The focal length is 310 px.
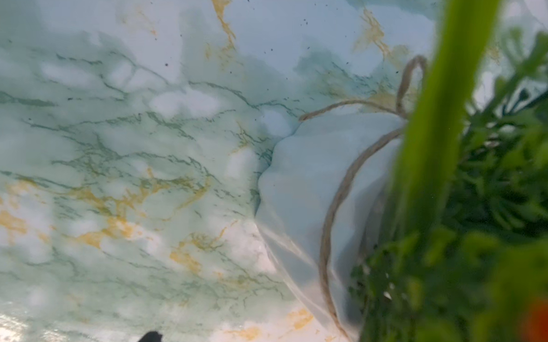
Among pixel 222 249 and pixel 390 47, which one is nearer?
pixel 222 249

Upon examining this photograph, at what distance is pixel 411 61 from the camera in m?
0.190

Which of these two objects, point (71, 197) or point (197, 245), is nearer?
point (71, 197)

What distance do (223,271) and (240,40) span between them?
0.109 m

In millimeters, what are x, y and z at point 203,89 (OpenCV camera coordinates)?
(-33, -36, 146)

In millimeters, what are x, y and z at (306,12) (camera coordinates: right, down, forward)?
(17, -77, 161)

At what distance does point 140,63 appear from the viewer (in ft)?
0.443

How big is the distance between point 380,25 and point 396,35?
12 mm

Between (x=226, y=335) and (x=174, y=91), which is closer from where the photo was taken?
(x=174, y=91)

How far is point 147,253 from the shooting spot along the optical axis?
0.146 m

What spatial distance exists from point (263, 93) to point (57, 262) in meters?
0.117

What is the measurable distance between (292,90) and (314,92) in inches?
0.52

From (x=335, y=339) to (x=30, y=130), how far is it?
19.2 cm

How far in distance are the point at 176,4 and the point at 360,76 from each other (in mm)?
102

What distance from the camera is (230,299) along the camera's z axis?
165mm

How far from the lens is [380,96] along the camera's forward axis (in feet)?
0.606

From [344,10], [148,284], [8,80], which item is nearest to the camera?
[8,80]

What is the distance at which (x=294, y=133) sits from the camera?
6.41 inches

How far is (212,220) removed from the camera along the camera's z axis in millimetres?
156

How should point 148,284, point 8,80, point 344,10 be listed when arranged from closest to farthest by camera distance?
point 8,80
point 148,284
point 344,10

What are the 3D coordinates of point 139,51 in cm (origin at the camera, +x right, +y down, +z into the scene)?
(-5.8, -4.8, 13.4)

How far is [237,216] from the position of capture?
160 millimetres

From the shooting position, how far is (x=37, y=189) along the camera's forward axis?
0.127 metres
